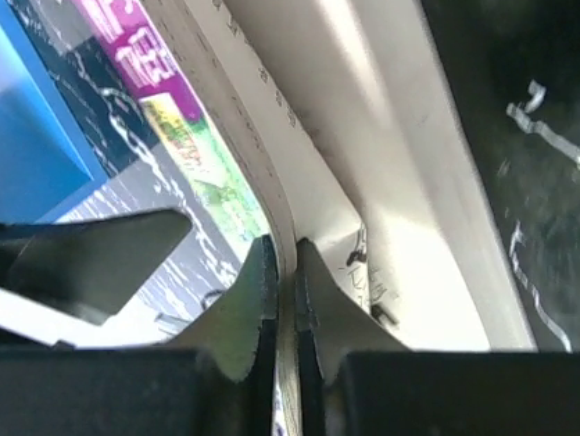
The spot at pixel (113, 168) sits 0.420 m from the camera.
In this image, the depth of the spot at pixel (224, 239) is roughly 0.342 m.
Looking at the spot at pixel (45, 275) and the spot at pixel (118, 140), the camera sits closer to the spot at pixel (45, 275).
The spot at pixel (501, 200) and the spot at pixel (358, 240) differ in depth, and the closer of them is the spot at pixel (501, 200).
